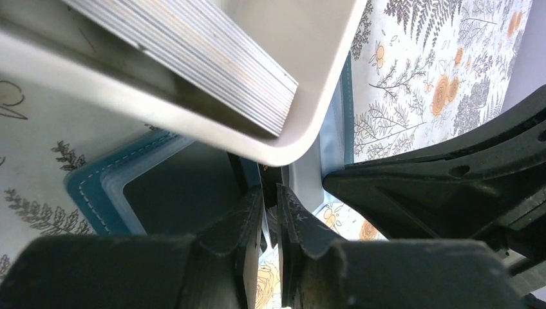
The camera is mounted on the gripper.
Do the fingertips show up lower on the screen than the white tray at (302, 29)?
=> yes
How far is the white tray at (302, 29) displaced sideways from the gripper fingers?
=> 1.1 centimetres to the right
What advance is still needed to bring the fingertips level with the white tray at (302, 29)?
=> around 0.7 centimetres
